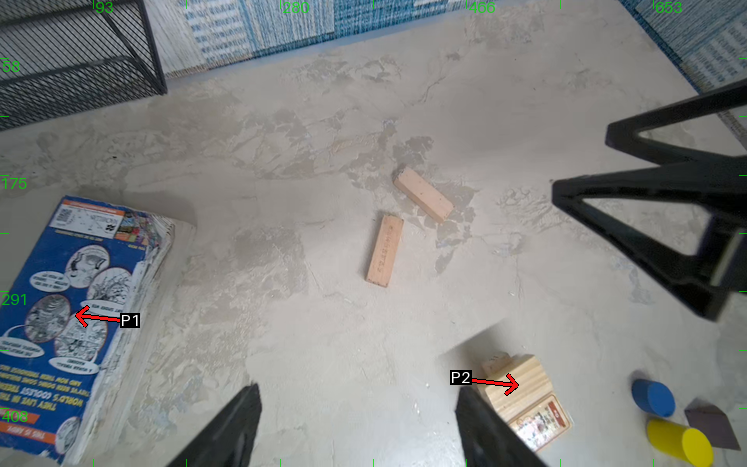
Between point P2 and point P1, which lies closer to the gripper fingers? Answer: Point P2
